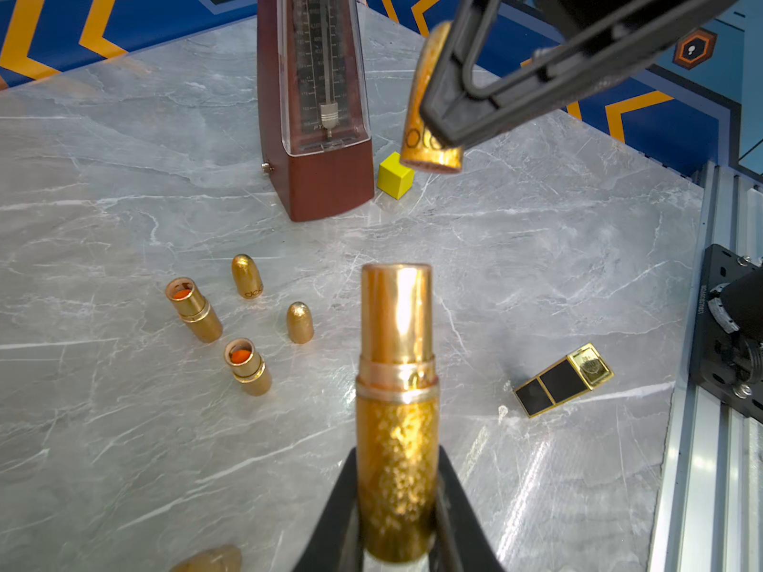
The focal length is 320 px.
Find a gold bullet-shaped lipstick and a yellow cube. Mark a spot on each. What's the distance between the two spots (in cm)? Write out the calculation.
Gold bullet-shaped lipstick: at (396, 400), depth ≈ 6.5 cm
Yellow cube: at (396, 177), depth ≈ 33.4 cm
Offset in the image plane ≈ 12.2 cm
Depth offset = 33.4 - 6.5 = 26.9 cm
Total distance = √(offset in the image plane² + depth offset²) = √(12.2² + 26.9²) = 29.5 cm
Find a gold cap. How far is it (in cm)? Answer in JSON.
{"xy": [425, 156], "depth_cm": 9.5}
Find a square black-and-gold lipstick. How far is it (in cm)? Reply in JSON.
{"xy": [581, 372], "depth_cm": 19.8}
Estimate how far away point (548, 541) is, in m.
0.214
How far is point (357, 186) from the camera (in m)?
0.321
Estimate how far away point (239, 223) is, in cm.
30.3
